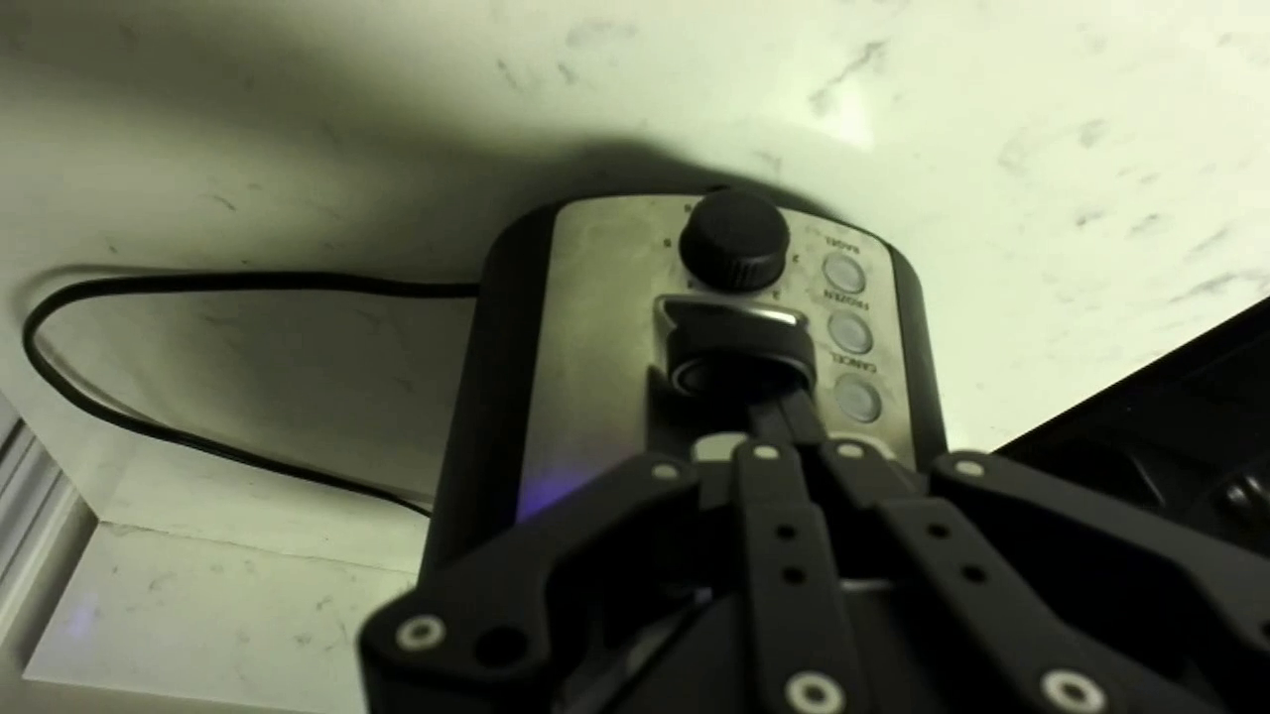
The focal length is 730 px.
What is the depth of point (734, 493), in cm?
11.7
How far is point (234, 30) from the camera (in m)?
0.198
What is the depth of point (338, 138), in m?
0.227
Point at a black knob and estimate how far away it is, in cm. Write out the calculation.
Pixel: (734, 241)
Edge pixels: (689, 220), (784, 264)
Apparent size = √((784 - 689)² + (264 - 220)²) = 105 px
Physical size ≈ 2.8 cm
Depth = focal length · physical size / apparent size = 730 · 2.8 / 105 = 19.5 cm
